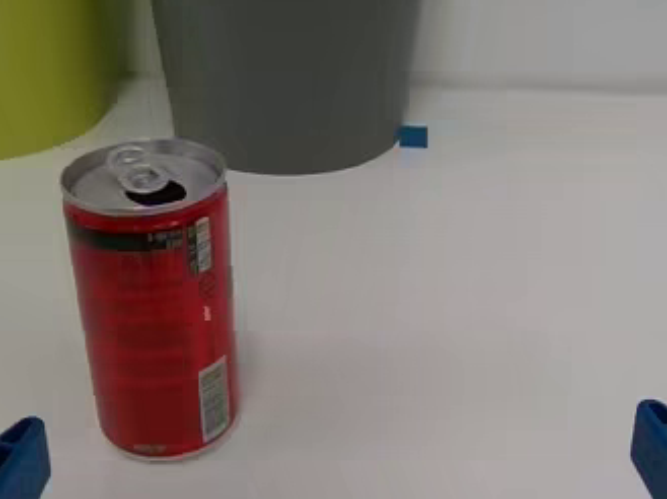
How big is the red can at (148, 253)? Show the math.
True size ≈ 11.0 cm
Edge pixels: (142, 141), (159, 457)
Size in pixels = √((159 - 142)² + (457 - 141)²) = 316 px
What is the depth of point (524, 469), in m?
0.28
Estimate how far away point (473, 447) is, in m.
0.29
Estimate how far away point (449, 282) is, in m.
0.39
